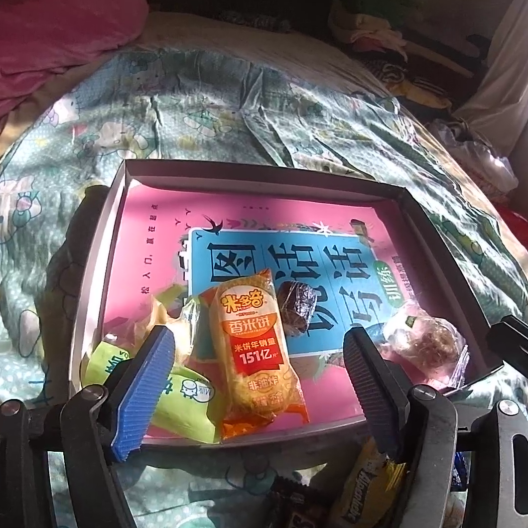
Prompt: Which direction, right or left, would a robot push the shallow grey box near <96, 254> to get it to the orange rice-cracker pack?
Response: Right.

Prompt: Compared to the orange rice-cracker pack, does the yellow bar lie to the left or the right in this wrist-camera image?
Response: Right.

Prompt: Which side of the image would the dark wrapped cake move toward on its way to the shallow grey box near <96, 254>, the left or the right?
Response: Left.

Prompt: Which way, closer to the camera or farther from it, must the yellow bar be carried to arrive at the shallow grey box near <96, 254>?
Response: Farther.

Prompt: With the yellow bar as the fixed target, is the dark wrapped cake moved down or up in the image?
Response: Down.

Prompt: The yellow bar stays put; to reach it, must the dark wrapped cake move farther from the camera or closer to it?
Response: Closer.

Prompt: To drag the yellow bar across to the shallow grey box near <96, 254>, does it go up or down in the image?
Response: Up.

